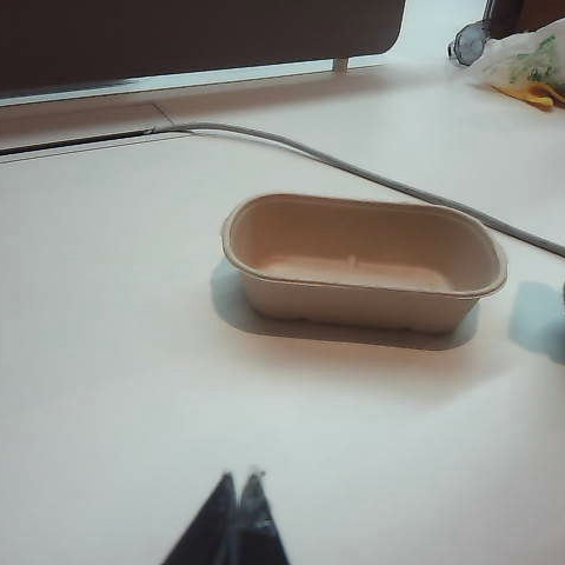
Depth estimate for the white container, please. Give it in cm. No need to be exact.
~42 centimeters
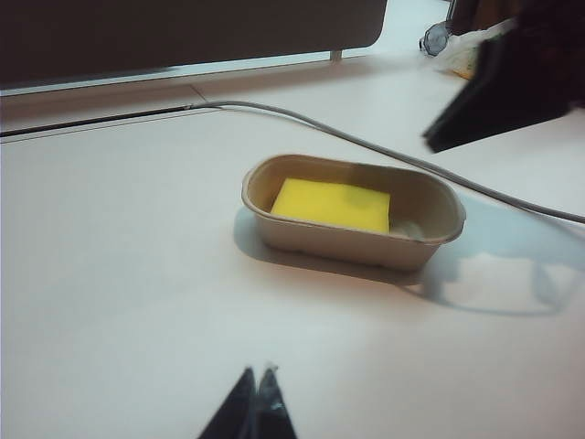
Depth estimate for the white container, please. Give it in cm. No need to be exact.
~39 centimeters
